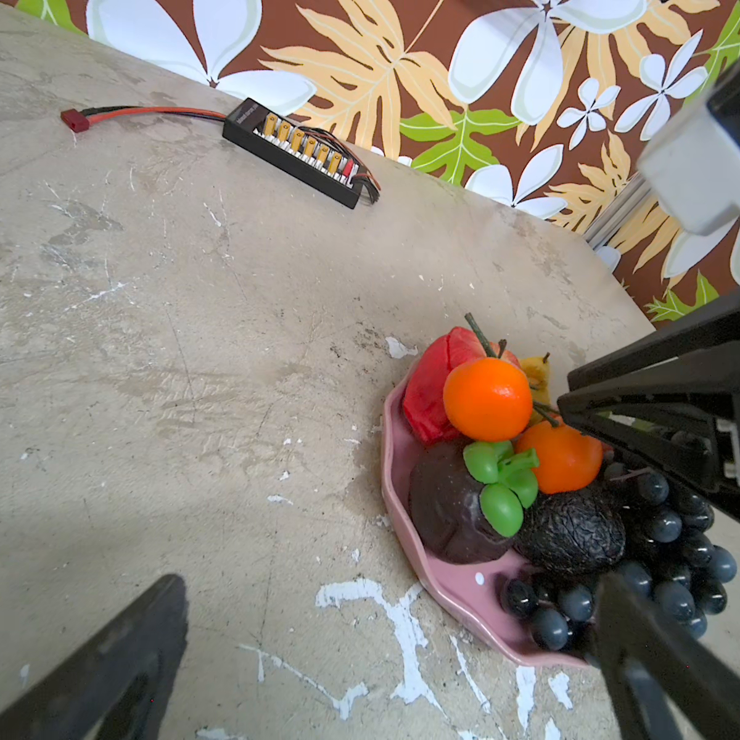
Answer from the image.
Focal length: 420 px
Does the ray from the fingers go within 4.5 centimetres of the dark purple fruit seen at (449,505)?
no

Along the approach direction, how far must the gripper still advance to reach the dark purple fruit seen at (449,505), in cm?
About 8.8 centimetres.

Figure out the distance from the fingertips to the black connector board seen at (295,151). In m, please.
Around 0.410 metres to the black connector board seen at (295,151).

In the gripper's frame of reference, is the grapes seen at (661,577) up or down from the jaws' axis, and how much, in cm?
In the gripper frame, the vertical correction needed to align with the grapes seen at (661,577) is 10.6 centimetres down.

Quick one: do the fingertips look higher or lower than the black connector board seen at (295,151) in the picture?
In the picture, the fingertips appear lower than the black connector board seen at (295,151).

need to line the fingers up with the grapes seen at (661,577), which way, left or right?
Hmm, right.

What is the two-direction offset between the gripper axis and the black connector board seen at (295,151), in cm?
The sideways and vertical offset from the gripper's axis to the black connector board seen at (295,151) is 9.4 centimetres to the left and 8.0 centimetres up.

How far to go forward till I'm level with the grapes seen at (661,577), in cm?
8.7 centimetres.

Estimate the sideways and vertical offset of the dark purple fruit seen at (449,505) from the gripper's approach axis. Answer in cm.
The sideways and vertical offset from the gripper's axis to the dark purple fruit seen at (449,505) is 2.8 centimetres to the right and 5.9 centimetres down.

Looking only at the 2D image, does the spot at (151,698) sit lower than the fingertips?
Yes.

